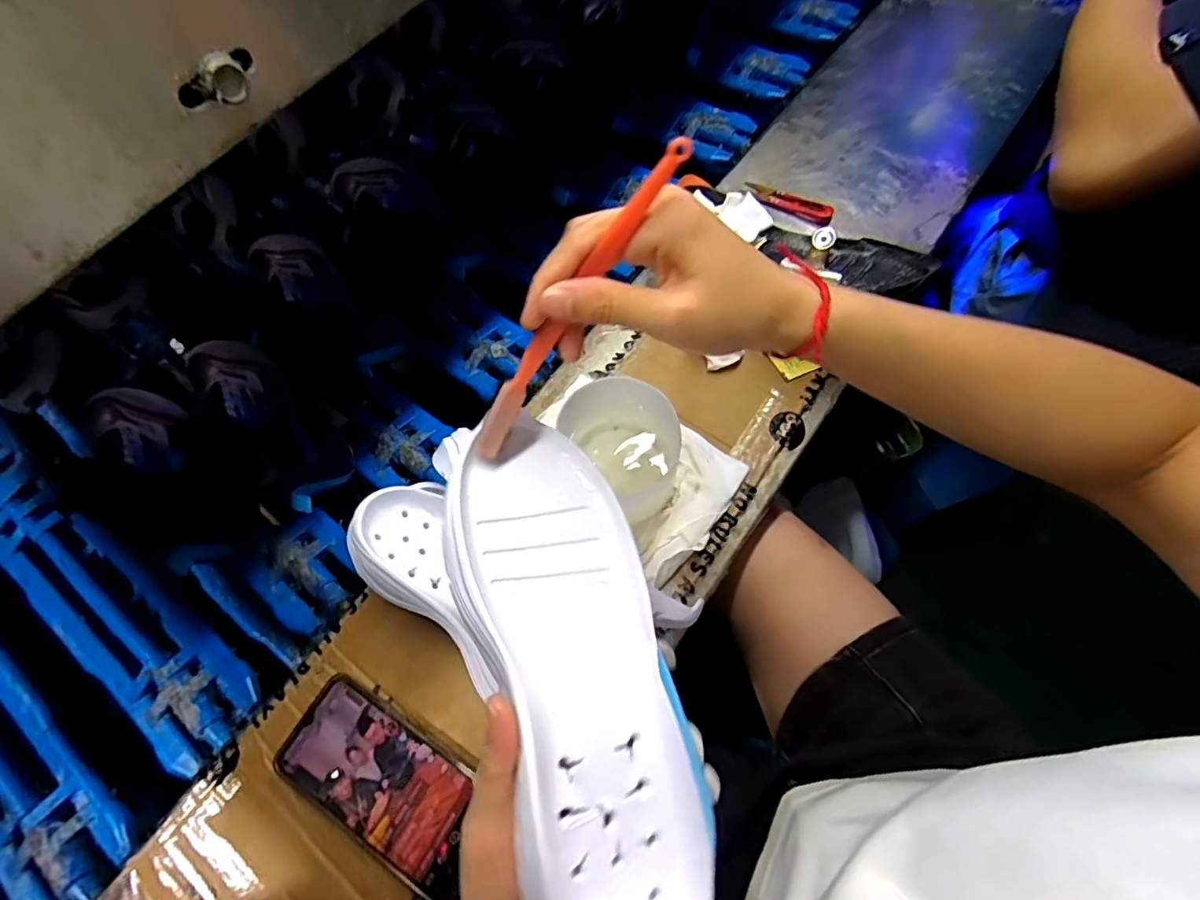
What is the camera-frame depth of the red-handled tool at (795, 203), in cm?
59.3
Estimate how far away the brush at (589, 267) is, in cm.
24.2
